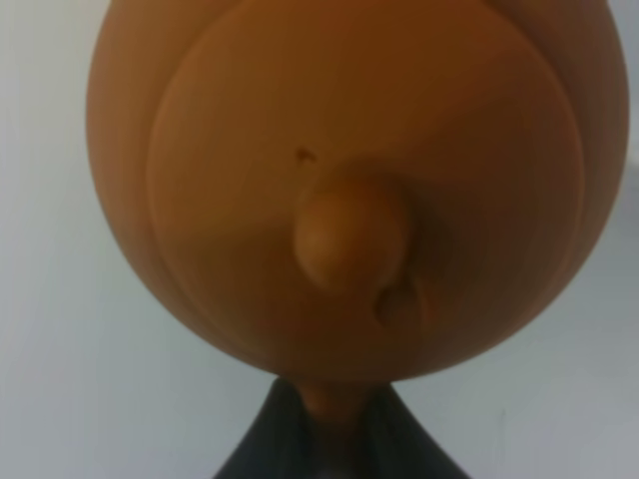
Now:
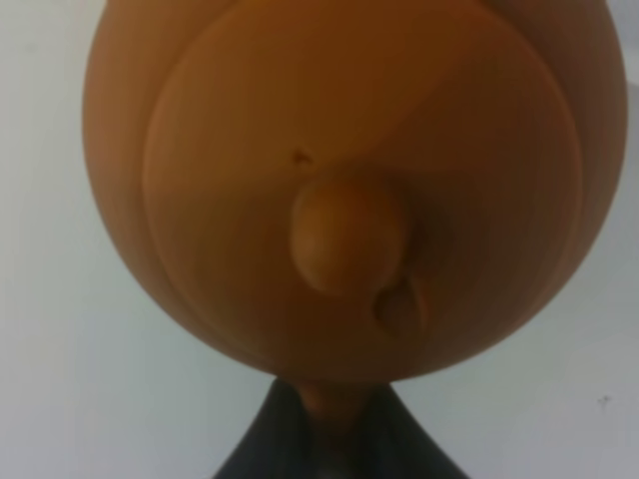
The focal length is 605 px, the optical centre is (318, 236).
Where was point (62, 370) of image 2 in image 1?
out of view
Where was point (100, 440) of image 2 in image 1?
out of view
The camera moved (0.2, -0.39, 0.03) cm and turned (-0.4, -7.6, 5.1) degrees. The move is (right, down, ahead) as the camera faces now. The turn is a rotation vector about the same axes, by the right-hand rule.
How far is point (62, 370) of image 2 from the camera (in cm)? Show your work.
Same point in image 1: out of view, so can't triangulate
Estimated depth ≈ 24.5 cm
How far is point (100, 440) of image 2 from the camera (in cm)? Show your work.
Same point in image 1: out of view, so can't triangulate
Estimated depth ≈ 25.2 cm
